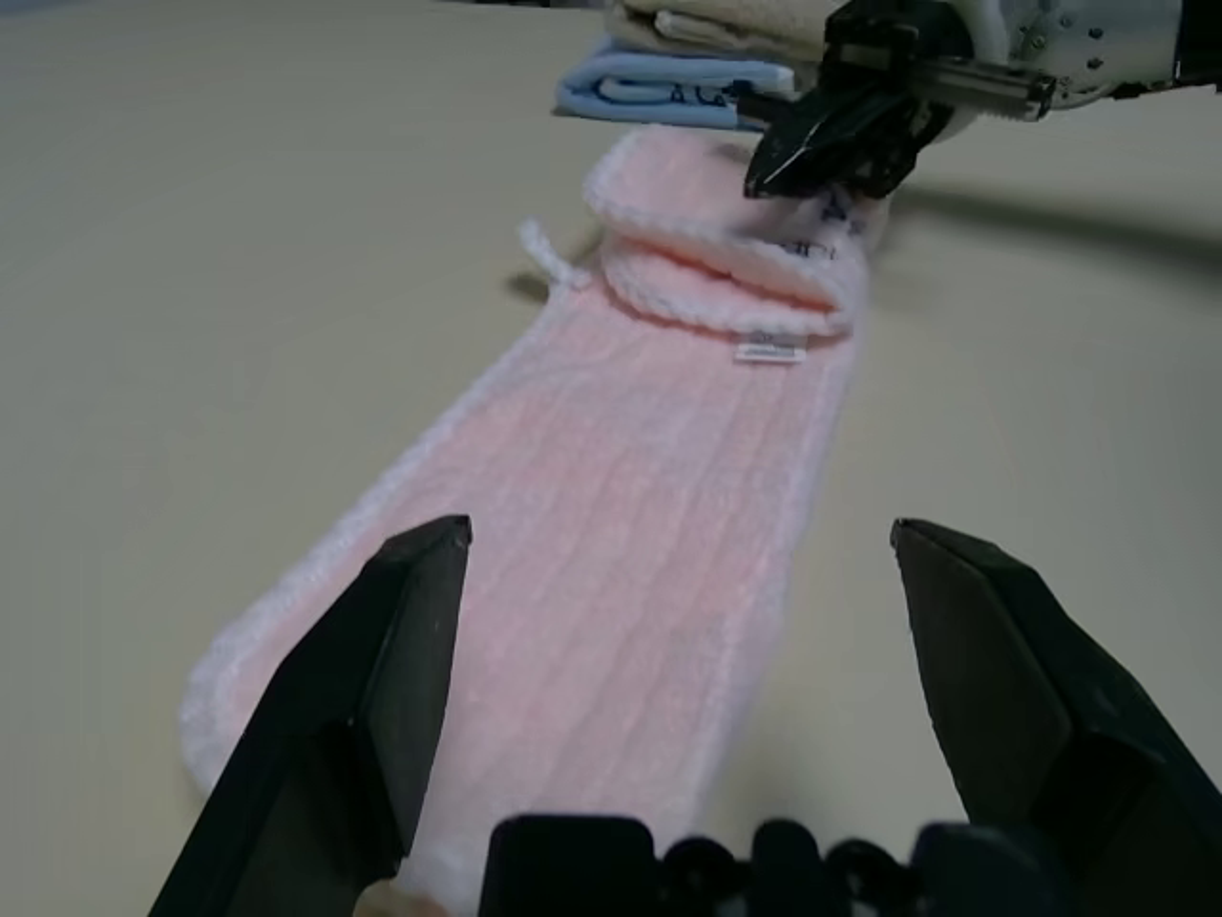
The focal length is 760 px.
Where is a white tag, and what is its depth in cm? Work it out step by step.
Location: (757, 348)
Endpoints: (738, 346), (806, 350)
Size in the image = sqrt((806 - 738)^2 + (350 - 346)^2) = 68 px
Physical size: about 2.6 cm
Distance from the camera = focal length * physical size / size in the image = 760 * 2.6 / 68 = 29.1 cm
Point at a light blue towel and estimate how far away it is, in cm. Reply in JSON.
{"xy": [638, 86], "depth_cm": 51.1}
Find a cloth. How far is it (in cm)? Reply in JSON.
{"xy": [631, 467], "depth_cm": 23.6}
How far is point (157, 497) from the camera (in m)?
0.243
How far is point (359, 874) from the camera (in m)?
0.083
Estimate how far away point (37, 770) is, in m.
0.175
